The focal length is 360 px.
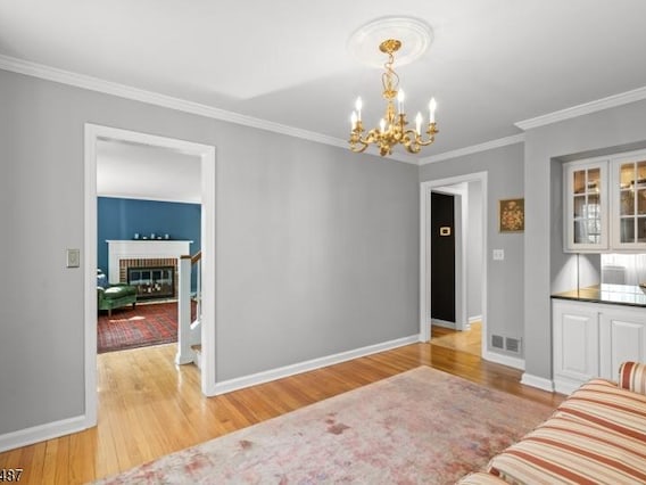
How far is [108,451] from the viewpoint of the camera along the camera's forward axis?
7.58ft

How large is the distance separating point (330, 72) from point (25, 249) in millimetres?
2383

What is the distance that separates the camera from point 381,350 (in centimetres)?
446

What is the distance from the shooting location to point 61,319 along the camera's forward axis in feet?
8.27

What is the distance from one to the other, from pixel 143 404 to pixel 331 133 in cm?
309

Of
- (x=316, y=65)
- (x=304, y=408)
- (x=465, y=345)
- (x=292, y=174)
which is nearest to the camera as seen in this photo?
(x=316, y=65)

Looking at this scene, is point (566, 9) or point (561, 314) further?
point (561, 314)

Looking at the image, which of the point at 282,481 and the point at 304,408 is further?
the point at 304,408

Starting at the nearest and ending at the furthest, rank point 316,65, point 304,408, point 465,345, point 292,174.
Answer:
point 316,65 → point 304,408 → point 292,174 → point 465,345

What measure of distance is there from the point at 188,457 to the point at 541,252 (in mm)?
3340

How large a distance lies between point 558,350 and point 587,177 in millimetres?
1611

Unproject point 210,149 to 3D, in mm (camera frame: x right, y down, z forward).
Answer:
(-986, -817, 3147)

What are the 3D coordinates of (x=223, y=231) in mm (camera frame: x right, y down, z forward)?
(-898, -98, 3225)

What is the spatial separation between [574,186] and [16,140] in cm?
451

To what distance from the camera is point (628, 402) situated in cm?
170

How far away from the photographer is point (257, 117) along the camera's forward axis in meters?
3.36

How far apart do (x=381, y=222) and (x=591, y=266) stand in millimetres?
2257

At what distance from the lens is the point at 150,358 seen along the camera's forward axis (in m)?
4.21

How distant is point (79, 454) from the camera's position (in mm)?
2276

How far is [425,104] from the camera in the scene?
299cm

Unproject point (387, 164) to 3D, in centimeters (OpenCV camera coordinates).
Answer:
(82, -99, 454)

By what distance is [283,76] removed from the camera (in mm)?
2562

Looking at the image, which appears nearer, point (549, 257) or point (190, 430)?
point (190, 430)
